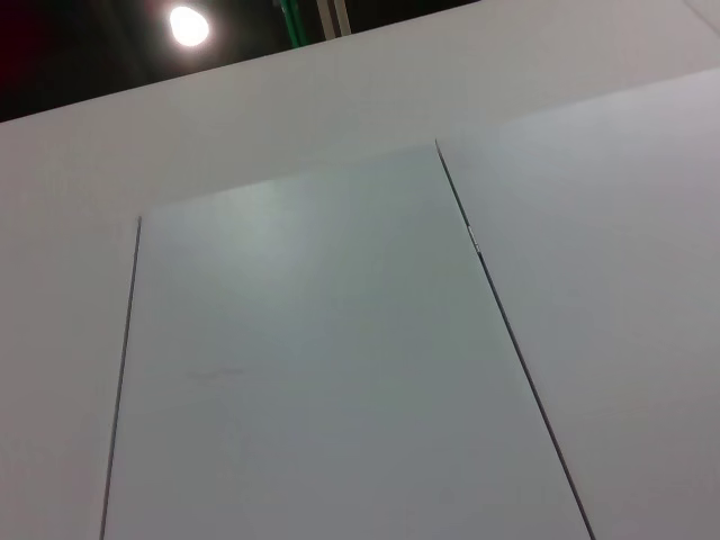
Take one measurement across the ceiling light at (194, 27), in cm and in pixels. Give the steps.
Actual size ≈ 15.1 cm
Edge pixels: (171, 27), (208, 27)
Size in the image = 208 - 171 = 37 px
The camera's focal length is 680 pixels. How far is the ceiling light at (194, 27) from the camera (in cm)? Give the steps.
Distance = focal length * actual size / size in the image = 680 * 15.1 / 37 = 277.5 cm
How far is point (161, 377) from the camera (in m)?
0.708
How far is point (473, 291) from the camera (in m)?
0.713
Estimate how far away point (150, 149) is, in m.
1.030
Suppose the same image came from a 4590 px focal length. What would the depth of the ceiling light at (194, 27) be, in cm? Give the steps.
Distance = focal length * actual size / size in the image = 4590 * 15.1 / 37 = 1873.2 cm
